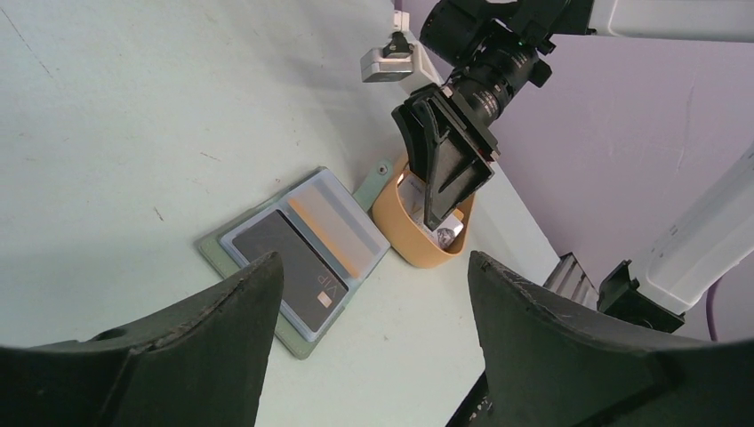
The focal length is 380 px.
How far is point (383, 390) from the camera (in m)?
0.29
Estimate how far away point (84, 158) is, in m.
0.23
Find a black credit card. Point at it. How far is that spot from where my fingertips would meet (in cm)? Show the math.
Where the fingertips would meet: pixel (374, 260), depth: about 14.9 cm
Black credit card: pixel (315, 289), depth: about 28.2 cm
Forward = object depth - fingertip depth = 28.2 - 14.9 = 13.3 cm
Right of the fingertips: about -4.5 cm
Down from the fingertips: about 3.8 cm
Straight-line distance = sqrt(forward^2 + right^2 + down^2) = sqrt(13.3^2 + (-4.5)^2 + 3.8^2) = 14.5 cm
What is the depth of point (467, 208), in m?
0.46
